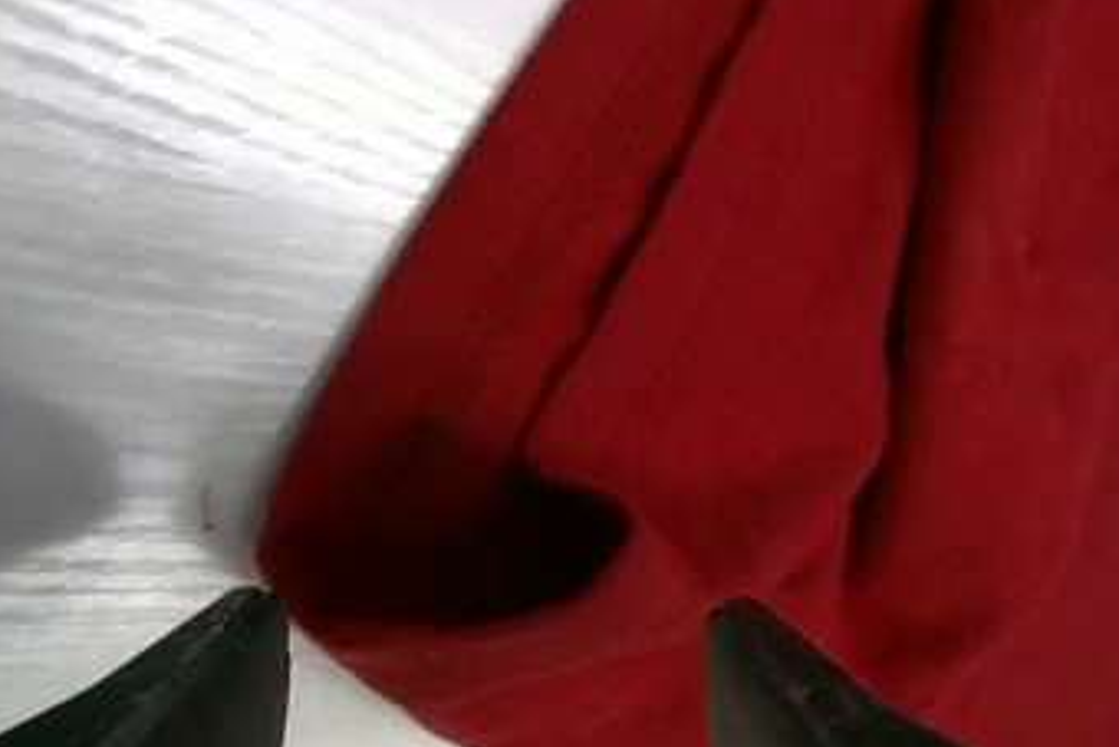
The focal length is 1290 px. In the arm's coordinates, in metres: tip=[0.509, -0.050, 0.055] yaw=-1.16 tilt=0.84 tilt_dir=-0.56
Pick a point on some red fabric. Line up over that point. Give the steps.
Red fabric: pixel (959, 258)
Where the gripper would land: (325, 495)
Error right in the image ≈ 0.123 m
Error up in the image ≈ 0.011 m
Image right, in the arm's axes = (cos(yaw), sin(yaw)) = (cos(-1.16), sin(-1.16)) = (0.399, -0.917)
Image up, in the arm's axes = (-sin(yaw), cos(yaw)) = (0.917, 0.399)
Move = error right × image right + error up × image up = 0.123 × (0.399, -0.917) + 0.011 × (0.917, 0.399) = (0.059, -0.108) m
New position = tip + move = (0.509, -0.050) + (0.059, -0.108) = (0.568, -0.158) m
Length of the move = √(0.059² + (-0.108)²) = 0.123 m
Lined up already (within 0.02 m)? 0.123 ≥ 0.02, so no
